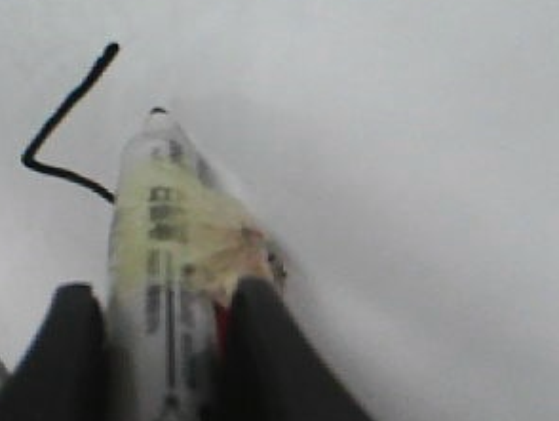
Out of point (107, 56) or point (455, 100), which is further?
point (107, 56)

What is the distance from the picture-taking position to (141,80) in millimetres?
213

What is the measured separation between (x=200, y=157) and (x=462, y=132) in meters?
0.058

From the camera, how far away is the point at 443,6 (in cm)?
17.8

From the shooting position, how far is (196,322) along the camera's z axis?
0.109 m

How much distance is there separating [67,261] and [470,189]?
3.99 inches

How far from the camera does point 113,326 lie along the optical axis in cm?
10.9

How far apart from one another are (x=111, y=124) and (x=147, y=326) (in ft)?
0.388

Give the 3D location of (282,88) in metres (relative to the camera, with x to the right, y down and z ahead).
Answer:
(0.001, -0.026, 0.196)

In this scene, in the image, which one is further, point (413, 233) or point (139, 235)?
point (413, 233)

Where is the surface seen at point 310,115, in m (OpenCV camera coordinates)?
(0.007, -0.020, 0.194)

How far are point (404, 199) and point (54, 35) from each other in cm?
9.7

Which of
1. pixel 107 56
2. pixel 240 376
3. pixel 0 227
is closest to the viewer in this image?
pixel 240 376

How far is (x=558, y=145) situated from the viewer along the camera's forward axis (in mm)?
172

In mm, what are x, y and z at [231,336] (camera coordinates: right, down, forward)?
(-5, 13, 103)

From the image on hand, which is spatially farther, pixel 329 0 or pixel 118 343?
pixel 329 0

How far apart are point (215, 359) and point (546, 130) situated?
0.091 meters

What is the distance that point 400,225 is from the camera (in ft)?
0.616

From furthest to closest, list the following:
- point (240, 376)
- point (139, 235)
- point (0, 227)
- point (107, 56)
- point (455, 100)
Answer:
point (0, 227) > point (107, 56) > point (455, 100) > point (139, 235) > point (240, 376)

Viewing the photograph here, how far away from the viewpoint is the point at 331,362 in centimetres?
19.9

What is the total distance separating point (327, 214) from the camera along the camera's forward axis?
19.5cm

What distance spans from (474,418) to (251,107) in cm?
7.4

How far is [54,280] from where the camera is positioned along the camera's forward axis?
0.758ft
